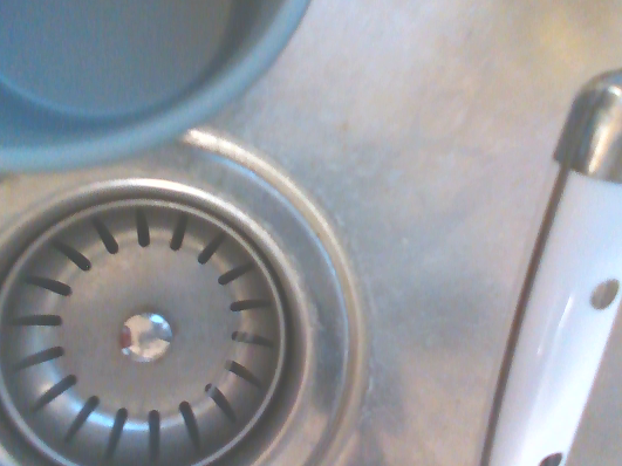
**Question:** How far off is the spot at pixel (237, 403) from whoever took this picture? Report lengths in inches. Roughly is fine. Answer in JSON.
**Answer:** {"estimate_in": 8}

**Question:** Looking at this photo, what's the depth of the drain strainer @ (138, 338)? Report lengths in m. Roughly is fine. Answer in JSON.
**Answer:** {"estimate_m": 0.21}

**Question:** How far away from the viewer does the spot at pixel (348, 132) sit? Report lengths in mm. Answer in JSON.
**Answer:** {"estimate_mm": 198}

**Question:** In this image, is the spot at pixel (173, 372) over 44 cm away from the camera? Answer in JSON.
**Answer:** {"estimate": false}

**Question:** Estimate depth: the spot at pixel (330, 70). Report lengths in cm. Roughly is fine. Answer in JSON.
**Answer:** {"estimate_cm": 20}

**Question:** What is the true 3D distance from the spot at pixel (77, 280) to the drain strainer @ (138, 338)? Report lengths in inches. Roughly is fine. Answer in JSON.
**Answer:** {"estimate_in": 1}

